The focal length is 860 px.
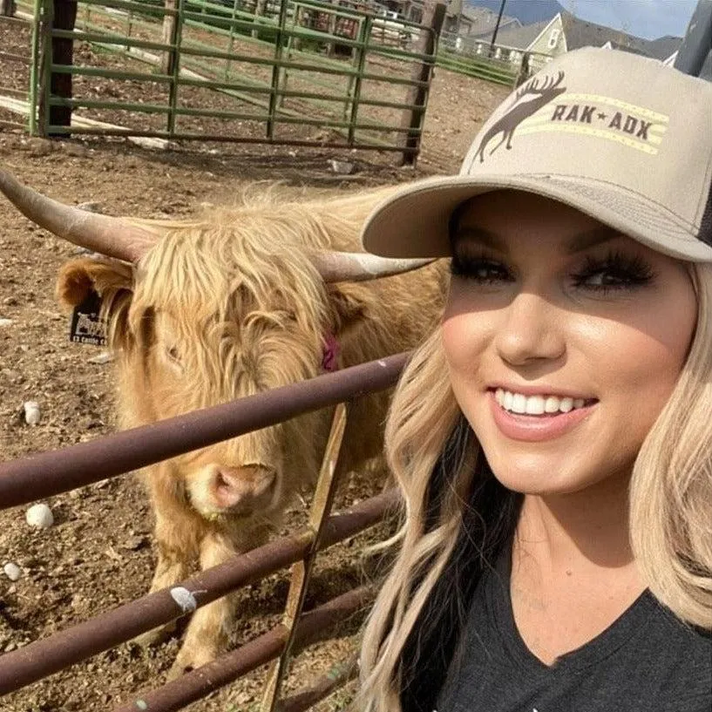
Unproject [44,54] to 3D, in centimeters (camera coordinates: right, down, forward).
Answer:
(-329, -318, 902)

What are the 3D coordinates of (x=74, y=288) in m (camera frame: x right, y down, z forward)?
(-1.08, -0.26, 3.29)

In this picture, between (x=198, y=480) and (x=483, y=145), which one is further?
(x=198, y=480)

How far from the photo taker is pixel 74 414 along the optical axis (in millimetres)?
4688

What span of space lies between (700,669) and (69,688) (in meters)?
2.57

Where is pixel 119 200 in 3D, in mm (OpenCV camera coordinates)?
(-2185, -1443, 7922)

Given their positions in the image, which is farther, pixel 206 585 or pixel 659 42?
pixel 659 42

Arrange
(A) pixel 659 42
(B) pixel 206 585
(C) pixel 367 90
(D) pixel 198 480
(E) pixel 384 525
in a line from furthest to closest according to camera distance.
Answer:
(C) pixel 367 90
(A) pixel 659 42
(E) pixel 384 525
(D) pixel 198 480
(B) pixel 206 585

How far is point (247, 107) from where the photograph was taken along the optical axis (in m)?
14.2

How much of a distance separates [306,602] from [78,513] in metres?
1.13

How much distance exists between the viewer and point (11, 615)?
131 inches

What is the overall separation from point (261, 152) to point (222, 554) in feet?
29.4

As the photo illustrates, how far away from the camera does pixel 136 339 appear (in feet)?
11.1

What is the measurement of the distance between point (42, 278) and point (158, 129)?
596cm

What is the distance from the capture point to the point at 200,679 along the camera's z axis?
7.52 ft

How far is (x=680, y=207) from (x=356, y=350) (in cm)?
261

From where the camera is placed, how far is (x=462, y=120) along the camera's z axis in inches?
773

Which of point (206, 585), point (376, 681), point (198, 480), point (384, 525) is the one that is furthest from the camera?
point (384, 525)

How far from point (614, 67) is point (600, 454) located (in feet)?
1.87

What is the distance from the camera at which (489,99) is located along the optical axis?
2538 centimetres

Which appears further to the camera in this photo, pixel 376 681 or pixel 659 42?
pixel 659 42

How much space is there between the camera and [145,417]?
3.47 meters

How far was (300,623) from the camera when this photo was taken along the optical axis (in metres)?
2.56
